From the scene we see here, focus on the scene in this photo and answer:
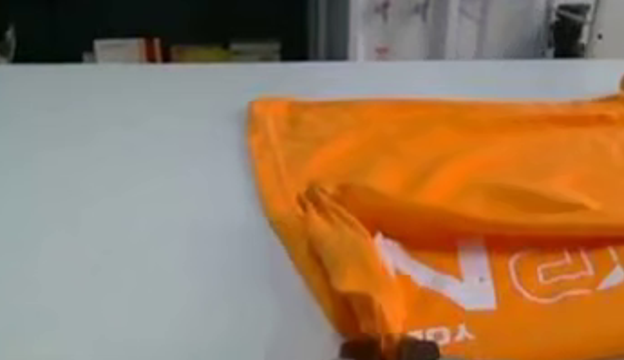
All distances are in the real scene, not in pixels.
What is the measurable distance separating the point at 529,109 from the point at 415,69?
0.523 ft

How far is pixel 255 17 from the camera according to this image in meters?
1.815

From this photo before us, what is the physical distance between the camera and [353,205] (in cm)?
30.2

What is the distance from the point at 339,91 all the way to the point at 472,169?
0.624 ft

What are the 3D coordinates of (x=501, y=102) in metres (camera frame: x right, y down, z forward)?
(0.167, -0.068, 0.514)

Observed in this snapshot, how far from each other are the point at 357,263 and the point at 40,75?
41.3 centimetres

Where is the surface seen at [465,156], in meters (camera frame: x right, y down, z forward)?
(0.102, -0.015, 0.386)

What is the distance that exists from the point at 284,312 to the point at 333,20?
144.9 cm

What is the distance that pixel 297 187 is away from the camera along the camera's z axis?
0.348 m

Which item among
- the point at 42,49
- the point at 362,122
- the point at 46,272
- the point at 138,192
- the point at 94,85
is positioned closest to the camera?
the point at 46,272

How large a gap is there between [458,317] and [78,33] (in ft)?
5.790

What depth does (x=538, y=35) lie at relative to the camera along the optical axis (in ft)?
6.475

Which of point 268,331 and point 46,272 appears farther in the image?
point 46,272

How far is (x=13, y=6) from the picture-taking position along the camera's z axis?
174.0 centimetres

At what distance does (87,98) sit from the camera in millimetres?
504

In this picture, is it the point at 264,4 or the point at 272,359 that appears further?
the point at 264,4

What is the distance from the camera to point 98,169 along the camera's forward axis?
1.258 feet

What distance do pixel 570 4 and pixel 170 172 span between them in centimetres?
188.8

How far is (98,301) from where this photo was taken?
263 mm

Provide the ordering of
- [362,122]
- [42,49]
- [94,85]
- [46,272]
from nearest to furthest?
[46,272], [362,122], [94,85], [42,49]

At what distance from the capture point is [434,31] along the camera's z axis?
1.582 meters

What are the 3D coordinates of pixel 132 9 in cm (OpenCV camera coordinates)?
(-51.3, -48.8, 177.4)

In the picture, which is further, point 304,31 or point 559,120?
point 304,31
